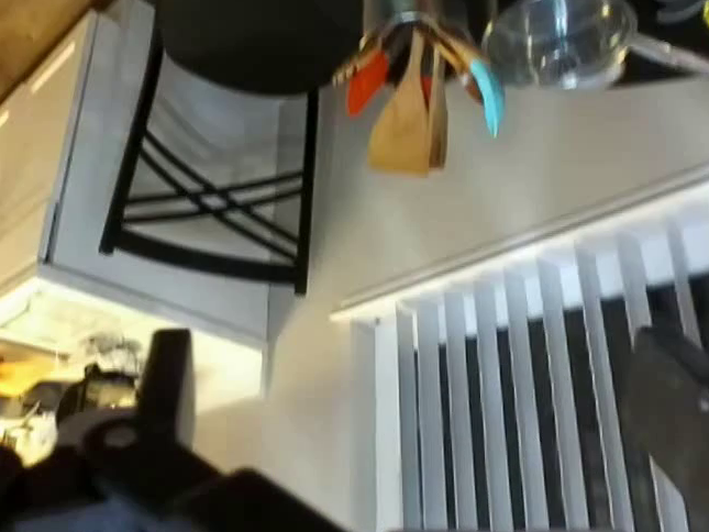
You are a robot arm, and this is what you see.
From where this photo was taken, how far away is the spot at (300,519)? about 92 mm
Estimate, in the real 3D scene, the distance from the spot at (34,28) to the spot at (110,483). about 2039 mm
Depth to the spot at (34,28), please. about 1901 mm
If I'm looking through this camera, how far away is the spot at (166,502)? about 95 mm
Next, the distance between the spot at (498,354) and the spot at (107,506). about 1172 mm
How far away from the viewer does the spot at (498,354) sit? about 1248 mm
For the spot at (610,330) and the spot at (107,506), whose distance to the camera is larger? the spot at (610,330)
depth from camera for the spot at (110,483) about 103 mm
